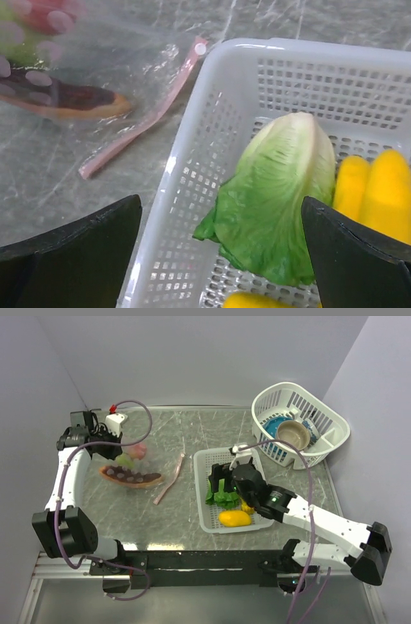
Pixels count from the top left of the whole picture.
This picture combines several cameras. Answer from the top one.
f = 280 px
the lettuce @ (274,192) left-right offset from the gripper axis	right 4.0 centimetres
the lettuce @ (274,192) along-axis distance ahead of gripper	4.8 centimetres
